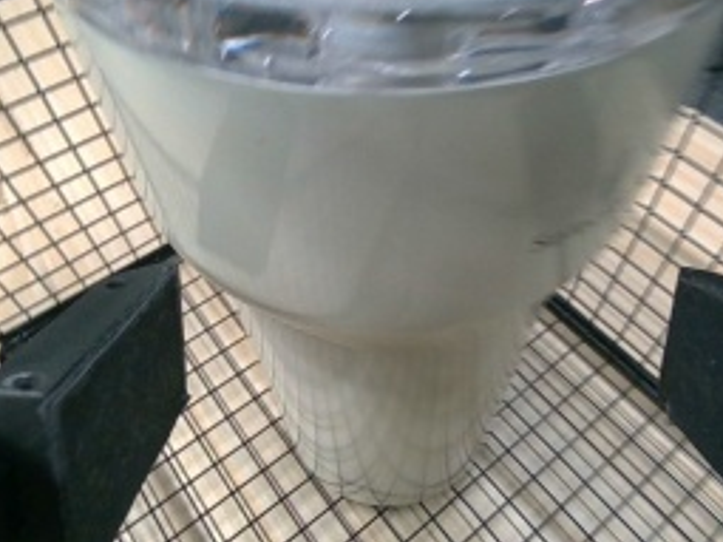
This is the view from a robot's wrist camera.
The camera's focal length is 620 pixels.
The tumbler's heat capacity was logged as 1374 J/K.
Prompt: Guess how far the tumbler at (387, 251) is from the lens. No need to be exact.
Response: 79 millimetres.

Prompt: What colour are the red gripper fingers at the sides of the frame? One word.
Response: Black

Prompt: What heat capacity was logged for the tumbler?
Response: The tumbler's logged heat capacity is 1374 J/K.

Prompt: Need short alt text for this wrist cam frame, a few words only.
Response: Pale tumbler between black gripper jaws

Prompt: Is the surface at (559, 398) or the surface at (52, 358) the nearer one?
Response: The surface at (52, 358), by the look of it.

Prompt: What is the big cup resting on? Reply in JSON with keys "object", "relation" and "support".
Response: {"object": "cup", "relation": "on", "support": "wire mesh"}

